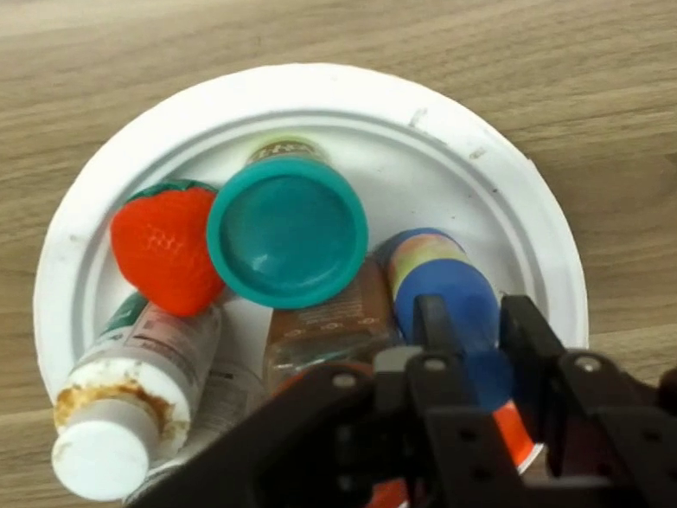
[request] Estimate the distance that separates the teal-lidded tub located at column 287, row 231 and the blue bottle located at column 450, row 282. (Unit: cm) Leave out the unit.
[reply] 5.3
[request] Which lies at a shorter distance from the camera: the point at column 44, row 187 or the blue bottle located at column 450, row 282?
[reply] blue bottle located at column 450, row 282
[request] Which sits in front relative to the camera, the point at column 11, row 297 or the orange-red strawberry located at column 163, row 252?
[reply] orange-red strawberry located at column 163, row 252
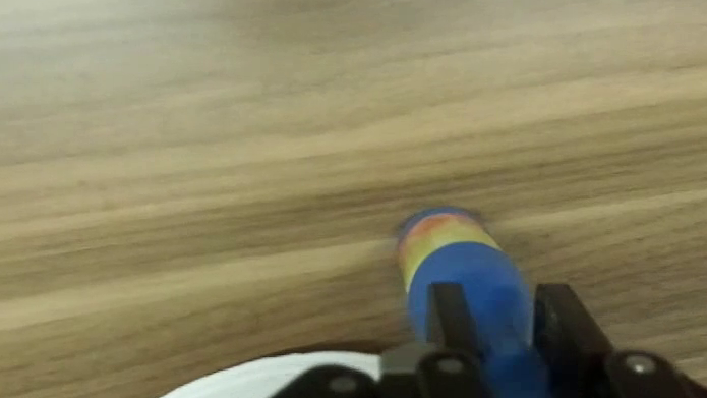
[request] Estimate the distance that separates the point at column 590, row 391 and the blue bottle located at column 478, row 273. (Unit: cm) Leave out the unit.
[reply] 6.0
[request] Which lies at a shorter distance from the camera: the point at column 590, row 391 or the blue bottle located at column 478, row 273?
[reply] point at column 590, row 391
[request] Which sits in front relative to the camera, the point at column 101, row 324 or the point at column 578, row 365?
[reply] point at column 578, row 365
